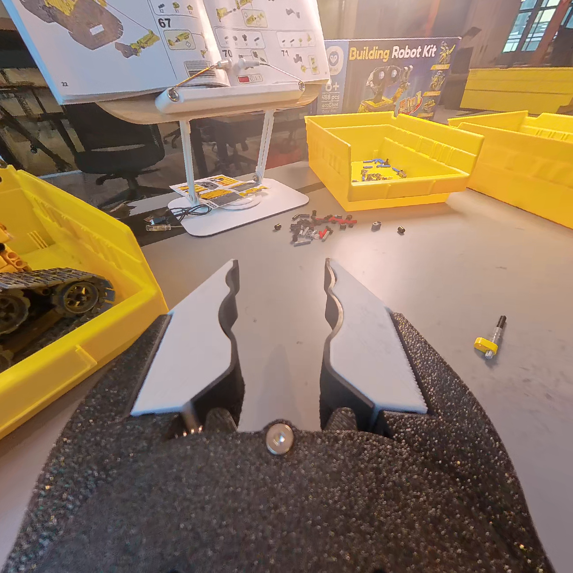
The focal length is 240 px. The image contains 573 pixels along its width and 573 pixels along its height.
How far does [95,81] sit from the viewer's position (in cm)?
22.8

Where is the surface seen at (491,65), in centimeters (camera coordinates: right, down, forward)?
(69.2, -74.5, 81.0)

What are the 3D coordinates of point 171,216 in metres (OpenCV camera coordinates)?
(-0.190, -0.115, 0.397)

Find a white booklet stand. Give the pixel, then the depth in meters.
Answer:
(238, 214), 0.404 meters

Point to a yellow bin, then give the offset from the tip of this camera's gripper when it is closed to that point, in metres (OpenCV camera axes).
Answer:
(93, 334), offset (-0.136, 0.048, 0.016)

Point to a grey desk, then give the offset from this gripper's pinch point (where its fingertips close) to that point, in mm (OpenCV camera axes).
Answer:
(434, 279), offset (172, 6, 127)

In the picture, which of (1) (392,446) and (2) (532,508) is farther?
(2) (532,508)

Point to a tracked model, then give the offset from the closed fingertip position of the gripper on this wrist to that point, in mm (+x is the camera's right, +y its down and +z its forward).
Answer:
(46,297), offset (-218, 25, 66)

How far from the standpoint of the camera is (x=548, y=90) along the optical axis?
0.671 meters

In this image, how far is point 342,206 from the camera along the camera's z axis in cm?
41.8

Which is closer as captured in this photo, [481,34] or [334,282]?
[334,282]

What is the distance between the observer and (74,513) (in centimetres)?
4.5

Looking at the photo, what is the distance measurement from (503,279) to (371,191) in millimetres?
205

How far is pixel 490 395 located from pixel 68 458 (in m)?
0.242

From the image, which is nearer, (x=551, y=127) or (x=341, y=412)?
(x=341, y=412)

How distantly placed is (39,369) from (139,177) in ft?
9.313

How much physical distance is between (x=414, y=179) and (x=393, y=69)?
0.350 metres

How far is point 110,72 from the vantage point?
0.763 ft

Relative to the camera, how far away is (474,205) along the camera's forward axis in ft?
1.365

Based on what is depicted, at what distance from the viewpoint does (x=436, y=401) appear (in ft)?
0.209

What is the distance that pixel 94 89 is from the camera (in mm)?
228
